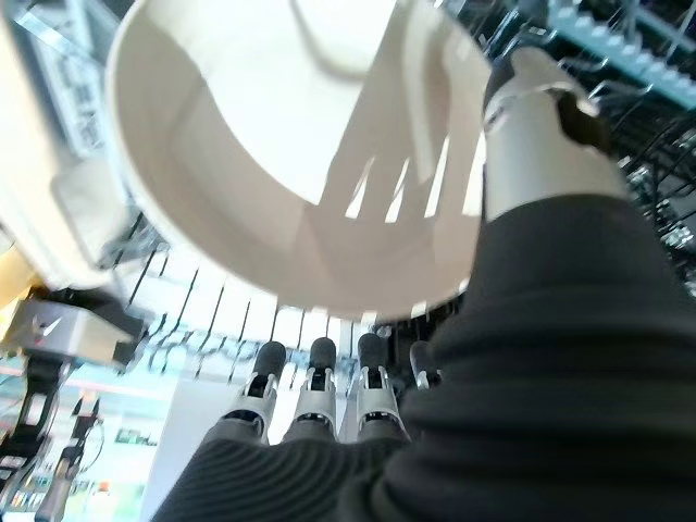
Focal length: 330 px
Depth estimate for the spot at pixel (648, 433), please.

3.9 centimetres

